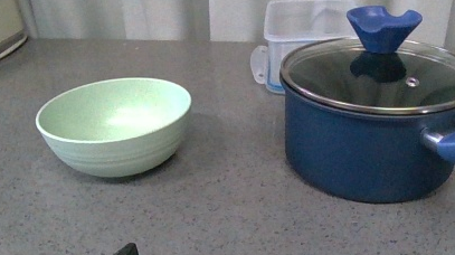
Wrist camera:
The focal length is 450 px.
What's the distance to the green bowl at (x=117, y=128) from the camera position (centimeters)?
44.4

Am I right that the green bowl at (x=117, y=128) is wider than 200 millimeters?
No

